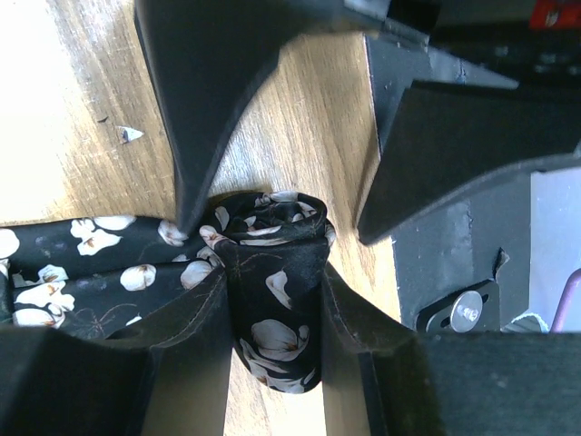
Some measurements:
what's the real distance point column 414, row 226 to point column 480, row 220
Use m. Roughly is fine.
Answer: 0.06 m.
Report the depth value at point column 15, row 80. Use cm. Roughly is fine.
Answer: 11 cm.
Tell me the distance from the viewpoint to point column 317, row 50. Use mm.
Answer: 156 mm.
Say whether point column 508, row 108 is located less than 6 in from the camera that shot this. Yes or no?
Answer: Yes.
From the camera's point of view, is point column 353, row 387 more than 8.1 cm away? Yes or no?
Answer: No.
